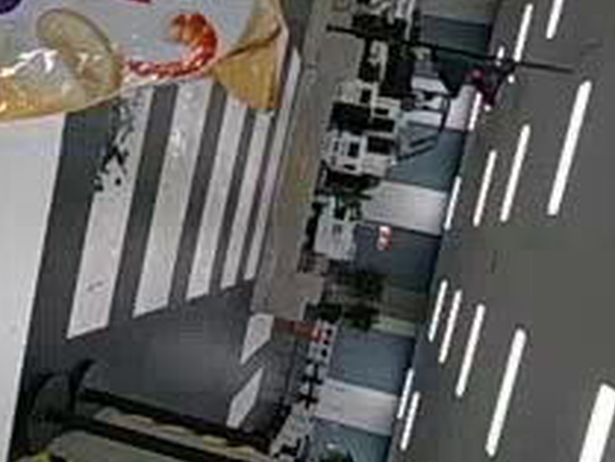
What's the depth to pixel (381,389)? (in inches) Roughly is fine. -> 602 in or so.
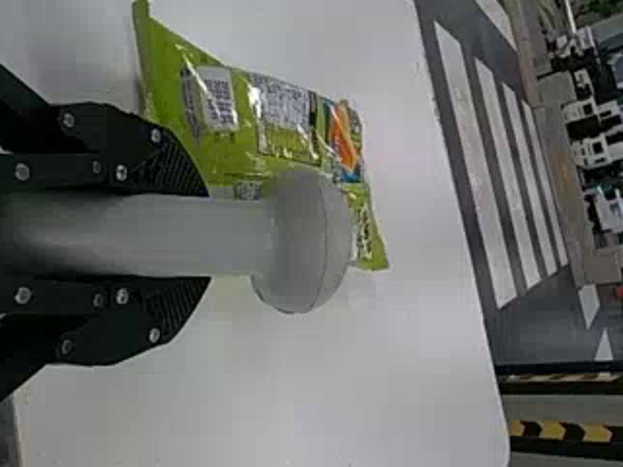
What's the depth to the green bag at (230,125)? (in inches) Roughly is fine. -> 10 in or so.
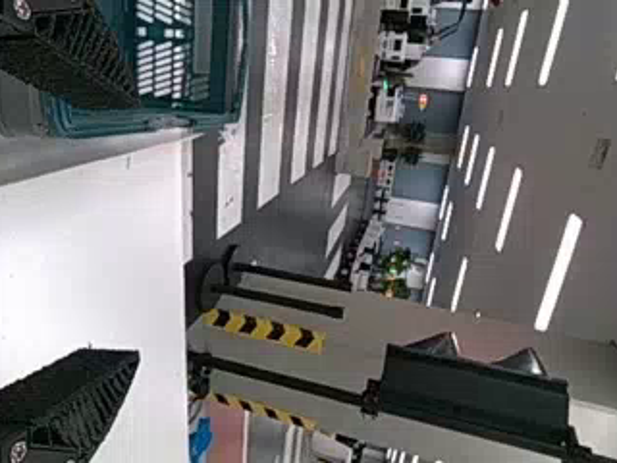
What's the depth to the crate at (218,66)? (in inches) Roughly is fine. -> 20 in or so.
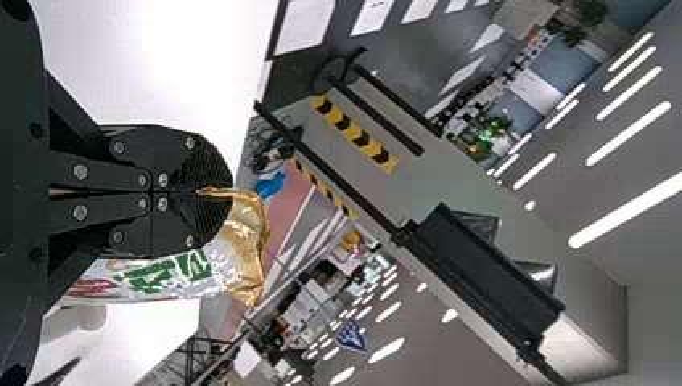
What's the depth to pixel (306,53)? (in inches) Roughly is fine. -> 83 in or so.
